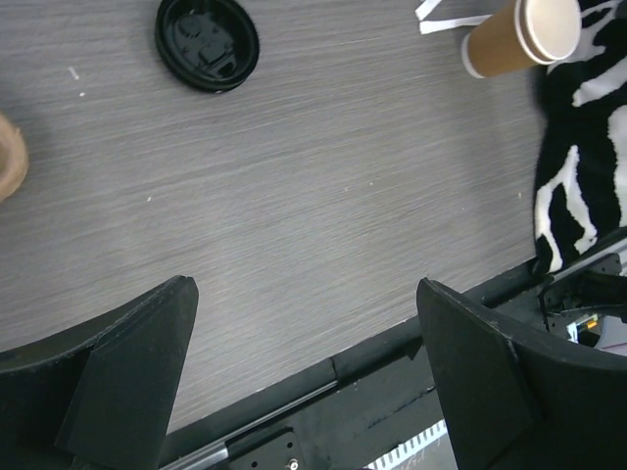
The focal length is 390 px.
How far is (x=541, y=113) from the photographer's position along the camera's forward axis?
564mm

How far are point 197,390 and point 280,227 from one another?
17.9cm

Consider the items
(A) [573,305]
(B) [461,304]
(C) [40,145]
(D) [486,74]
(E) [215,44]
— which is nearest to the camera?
(B) [461,304]

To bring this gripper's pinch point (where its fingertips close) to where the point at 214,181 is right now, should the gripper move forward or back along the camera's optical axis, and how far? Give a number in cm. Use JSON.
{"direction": "forward", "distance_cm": 22.3}

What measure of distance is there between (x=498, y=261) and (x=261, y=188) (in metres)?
0.353

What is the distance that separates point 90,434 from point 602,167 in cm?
63.1

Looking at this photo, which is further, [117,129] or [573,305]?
[573,305]

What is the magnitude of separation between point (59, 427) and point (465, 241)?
506 millimetres

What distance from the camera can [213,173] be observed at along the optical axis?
37.1cm

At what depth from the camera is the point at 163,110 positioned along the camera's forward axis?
35.1 centimetres

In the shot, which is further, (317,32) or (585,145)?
(585,145)

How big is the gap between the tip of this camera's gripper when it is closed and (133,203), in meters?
0.255

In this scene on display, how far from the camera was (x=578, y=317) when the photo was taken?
60.0 cm

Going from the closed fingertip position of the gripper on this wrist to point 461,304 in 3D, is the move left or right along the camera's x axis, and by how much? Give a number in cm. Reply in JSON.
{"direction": "right", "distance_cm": 4.5}

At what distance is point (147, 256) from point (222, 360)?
126mm

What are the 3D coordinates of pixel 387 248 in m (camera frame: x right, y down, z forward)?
(0.087, 0.013, 0.458)

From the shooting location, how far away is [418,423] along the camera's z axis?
0.481m

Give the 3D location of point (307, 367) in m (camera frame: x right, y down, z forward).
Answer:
(-0.008, 0.143, 0.419)

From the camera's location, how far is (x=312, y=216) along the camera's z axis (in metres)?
0.416

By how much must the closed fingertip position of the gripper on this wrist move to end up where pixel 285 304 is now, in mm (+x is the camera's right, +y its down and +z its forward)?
(-27, 52, 257)

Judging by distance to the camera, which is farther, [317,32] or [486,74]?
[486,74]

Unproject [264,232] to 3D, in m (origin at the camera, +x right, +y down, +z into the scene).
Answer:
(-0.052, -0.005, 0.394)

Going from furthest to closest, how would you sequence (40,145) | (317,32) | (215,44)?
(317,32), (215,44), (40,145)

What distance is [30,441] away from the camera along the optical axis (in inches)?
2.49

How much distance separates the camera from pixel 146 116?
345 millimetres

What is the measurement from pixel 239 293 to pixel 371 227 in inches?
6.64

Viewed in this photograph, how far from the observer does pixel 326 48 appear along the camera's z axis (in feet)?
1.369
